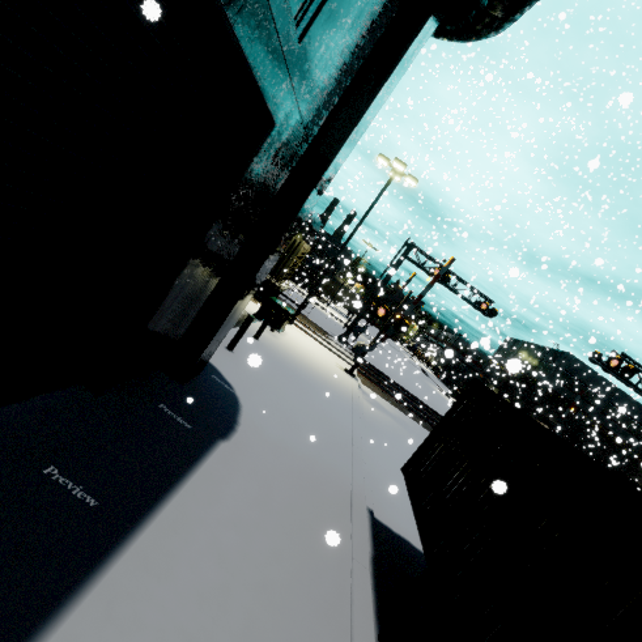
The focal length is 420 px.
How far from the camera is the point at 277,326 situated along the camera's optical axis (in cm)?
1797

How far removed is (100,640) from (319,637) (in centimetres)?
242

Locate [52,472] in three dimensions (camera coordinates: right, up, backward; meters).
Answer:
(-2.76, -1.58, -4.14)

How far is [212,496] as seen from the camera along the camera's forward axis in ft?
17.9

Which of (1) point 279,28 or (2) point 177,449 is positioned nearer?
(1) point 279,28

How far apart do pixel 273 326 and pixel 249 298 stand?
954cm

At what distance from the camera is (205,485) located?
554 centimetres

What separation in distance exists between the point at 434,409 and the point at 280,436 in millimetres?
27212

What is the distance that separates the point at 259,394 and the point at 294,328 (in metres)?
12.7

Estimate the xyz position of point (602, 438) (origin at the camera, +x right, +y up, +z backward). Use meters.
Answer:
(39.46, -16.86, -59.11)

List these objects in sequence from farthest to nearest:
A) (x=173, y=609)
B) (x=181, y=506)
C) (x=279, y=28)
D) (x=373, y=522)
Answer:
(x=373, y=522) > (x=181, y=506) > (x=279, y=28) > (x=173, y=609)

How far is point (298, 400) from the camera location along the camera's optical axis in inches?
460

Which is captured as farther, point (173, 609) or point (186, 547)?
point (186, 547)

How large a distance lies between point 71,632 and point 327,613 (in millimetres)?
2956

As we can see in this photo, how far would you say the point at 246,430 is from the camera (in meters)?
7.86

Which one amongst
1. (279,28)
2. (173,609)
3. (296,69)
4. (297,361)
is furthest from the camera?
(297,361)

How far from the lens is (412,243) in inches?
1214

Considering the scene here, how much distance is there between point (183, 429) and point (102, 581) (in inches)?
122

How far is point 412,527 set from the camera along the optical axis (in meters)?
9.54

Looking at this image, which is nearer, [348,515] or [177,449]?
[177,449]

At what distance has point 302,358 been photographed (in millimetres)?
17074

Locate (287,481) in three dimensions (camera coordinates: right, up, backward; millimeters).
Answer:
(-599, -2821, -7088)

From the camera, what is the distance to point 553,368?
62.8 m
